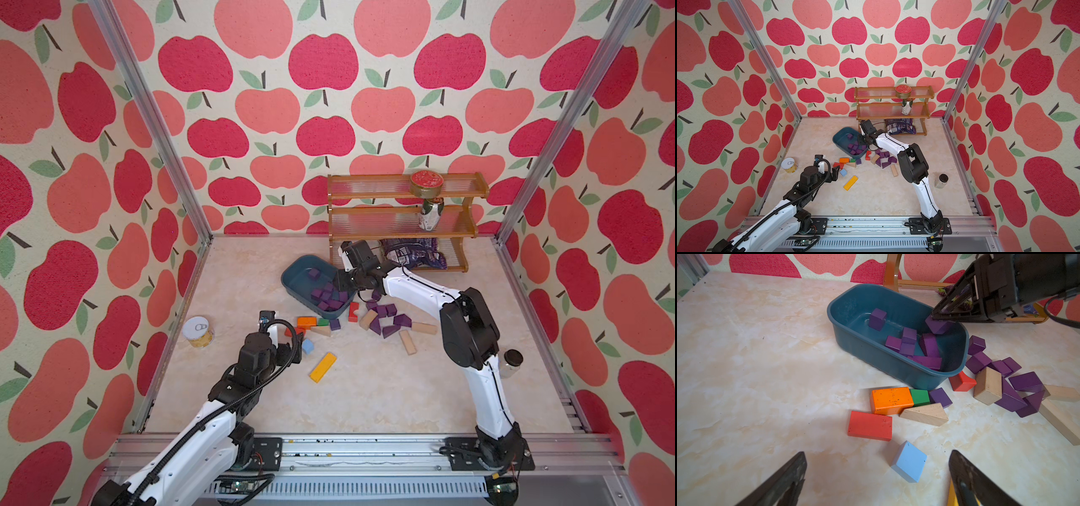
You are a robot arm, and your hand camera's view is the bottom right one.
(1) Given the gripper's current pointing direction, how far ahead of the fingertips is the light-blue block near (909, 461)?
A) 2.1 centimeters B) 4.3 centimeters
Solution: B) 4.3 centimeters
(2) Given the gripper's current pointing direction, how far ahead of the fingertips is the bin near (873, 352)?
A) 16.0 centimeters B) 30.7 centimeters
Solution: A) 16.0 centimeters
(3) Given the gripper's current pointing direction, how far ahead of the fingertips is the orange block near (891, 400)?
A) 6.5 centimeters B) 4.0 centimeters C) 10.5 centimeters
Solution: C) 10.5 centimeters
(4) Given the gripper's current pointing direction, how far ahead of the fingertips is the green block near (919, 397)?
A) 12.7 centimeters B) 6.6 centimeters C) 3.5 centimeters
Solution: A) 12.7 centimeters
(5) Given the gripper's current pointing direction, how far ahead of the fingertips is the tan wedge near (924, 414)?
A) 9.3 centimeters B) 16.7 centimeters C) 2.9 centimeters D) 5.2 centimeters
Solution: A) 9.3 centimeters
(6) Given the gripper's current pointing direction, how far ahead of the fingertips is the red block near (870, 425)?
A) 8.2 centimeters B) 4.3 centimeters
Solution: A) 8.2 centimeters
